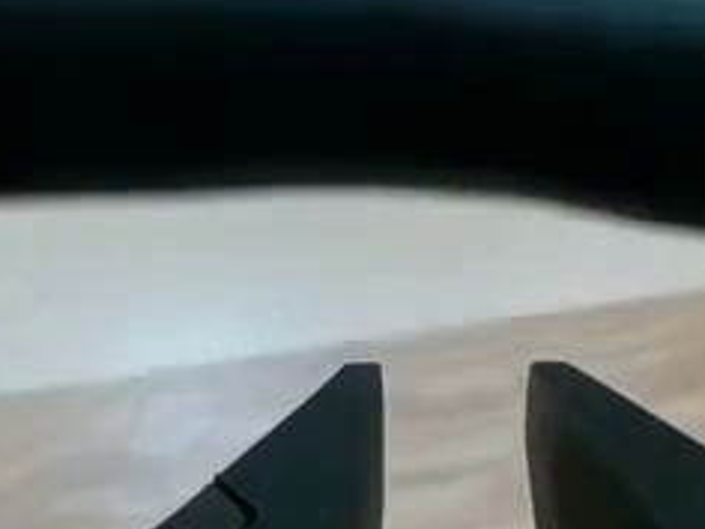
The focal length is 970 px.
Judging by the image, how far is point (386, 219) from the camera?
19.6 centimetres

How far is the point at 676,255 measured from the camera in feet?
0.642

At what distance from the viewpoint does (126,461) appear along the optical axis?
6.64 inches

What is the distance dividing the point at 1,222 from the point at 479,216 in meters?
0.095

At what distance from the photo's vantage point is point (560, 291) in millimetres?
190

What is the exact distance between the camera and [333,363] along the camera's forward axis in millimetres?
180

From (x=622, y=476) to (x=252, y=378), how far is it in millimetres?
109

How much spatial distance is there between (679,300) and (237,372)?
3.45 inches

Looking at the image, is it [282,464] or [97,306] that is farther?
[97,306]

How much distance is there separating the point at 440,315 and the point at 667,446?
0.105 m

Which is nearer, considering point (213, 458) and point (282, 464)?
point (282, 464)

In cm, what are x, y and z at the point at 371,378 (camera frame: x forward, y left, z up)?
(10.2, -0.2, -1.2)

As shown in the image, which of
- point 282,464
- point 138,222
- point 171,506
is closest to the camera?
point 282,464

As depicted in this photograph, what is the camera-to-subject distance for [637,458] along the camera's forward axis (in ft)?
0.259

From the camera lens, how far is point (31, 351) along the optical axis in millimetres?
178

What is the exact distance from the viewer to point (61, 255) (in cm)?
18.8

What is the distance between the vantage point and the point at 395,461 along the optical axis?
0.171 m

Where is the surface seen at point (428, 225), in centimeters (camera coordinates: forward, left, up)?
(19.6, -1.6, 0.8)

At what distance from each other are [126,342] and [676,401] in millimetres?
103

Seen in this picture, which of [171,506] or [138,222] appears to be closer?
[171,506]

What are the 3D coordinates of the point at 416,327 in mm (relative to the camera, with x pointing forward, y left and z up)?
(184, -12, -12)

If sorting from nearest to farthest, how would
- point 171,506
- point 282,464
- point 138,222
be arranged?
point 282,464
point 171,506
point 138,222

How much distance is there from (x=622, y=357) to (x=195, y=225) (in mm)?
87
